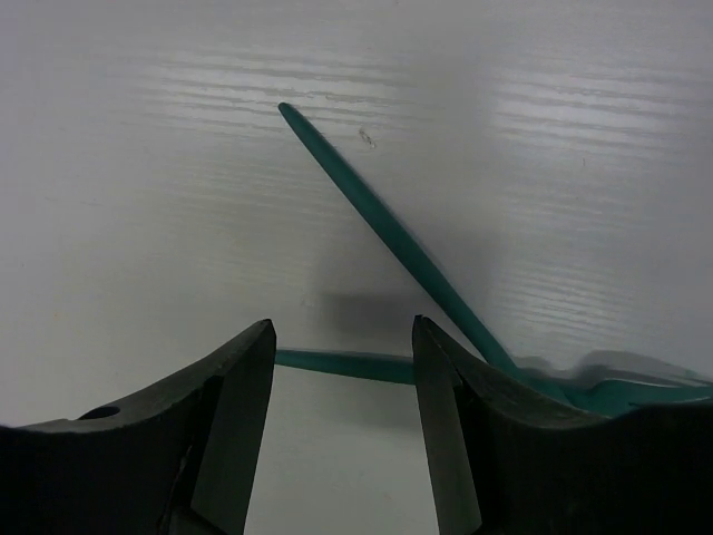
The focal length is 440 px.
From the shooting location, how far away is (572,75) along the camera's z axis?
5.30 inches

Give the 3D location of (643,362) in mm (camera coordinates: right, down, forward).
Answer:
(102, 33, 156)

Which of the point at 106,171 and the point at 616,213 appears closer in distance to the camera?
the point at 616,213

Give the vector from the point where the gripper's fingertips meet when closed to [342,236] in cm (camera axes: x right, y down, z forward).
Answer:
(-0.1, -3.2, 1.5)

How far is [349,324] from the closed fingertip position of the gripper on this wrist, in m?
0.026

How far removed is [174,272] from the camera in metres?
0.182

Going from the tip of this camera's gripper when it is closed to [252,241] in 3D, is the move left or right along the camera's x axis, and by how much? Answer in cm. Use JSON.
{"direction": "left", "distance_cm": 3.6}

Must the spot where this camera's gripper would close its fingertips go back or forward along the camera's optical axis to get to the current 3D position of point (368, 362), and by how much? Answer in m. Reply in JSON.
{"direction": "forward", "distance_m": 0.029}

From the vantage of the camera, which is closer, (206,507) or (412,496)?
(206,507)

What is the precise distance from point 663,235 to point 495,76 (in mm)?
76

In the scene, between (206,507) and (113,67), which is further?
(113,67)

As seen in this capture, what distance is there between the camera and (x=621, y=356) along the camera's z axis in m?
0.157

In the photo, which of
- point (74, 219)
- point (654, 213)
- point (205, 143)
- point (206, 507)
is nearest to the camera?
point (206, 507)

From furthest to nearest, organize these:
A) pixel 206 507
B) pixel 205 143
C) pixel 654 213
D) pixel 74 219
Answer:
pixel 74 219 → pixel 205 143 → pixel 654 213 → pixel 206 507

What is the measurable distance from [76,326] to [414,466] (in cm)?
16.5

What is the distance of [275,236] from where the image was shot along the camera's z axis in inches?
6.66

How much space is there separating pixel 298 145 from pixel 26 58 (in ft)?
0.364

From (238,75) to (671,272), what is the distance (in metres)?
0.162

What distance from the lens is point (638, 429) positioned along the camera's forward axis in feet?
0.115

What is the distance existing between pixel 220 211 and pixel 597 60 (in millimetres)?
138

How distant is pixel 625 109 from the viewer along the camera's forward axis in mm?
135

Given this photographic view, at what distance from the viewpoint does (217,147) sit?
0.533ft

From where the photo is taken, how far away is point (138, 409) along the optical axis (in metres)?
0.074

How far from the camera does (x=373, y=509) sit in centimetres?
20.1

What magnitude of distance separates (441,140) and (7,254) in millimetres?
195

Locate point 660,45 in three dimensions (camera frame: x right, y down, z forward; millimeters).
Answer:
(89, -66, 128)

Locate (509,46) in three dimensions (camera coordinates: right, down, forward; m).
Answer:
(0.047, -0.070, 0.136)
